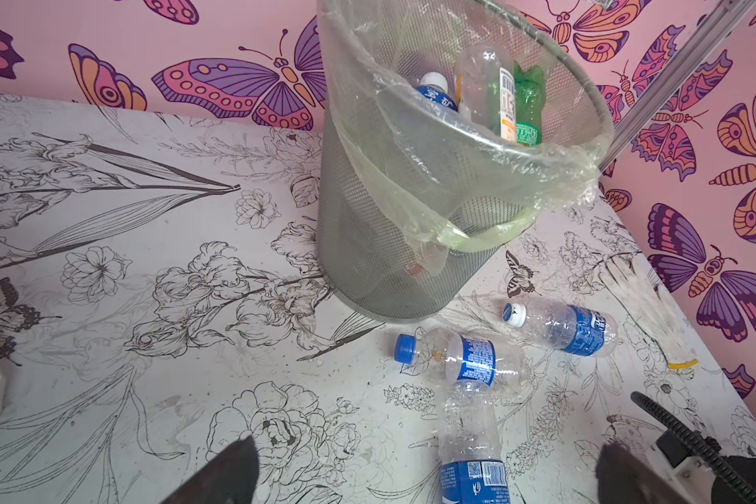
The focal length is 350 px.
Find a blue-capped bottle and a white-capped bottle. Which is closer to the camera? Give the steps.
Blue-capped bottle: pixel (453, 356), depth ≈ 40.0 cm
White-capped bottle: pixel (563, 326), depth ≈ 48.8 cm
Depths: 40.0 < 48.8
Closer: blue-capped bottle
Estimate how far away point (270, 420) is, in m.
0.349
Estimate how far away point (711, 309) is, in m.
0.683
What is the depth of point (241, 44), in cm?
48.5
